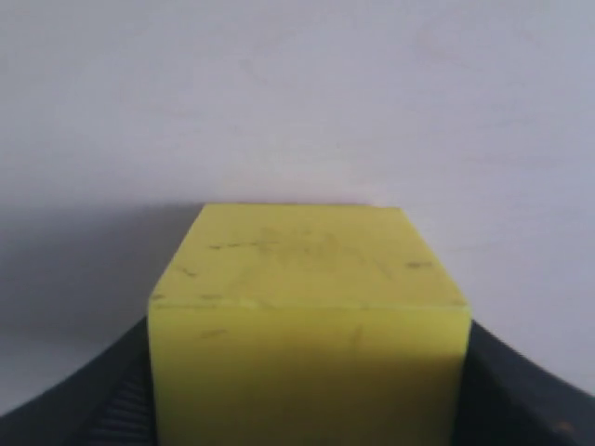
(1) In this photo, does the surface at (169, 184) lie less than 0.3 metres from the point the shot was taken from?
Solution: yes
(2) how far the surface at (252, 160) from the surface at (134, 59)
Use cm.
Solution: approx. 4.5 centimetres
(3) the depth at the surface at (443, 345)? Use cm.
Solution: approx. 8.3 centimetres
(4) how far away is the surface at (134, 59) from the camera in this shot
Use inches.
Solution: approx. 5.3 inches
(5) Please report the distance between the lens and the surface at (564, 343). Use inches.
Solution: approx. 6.6 inches
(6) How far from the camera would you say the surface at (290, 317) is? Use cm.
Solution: approx. 8.1 centimetres
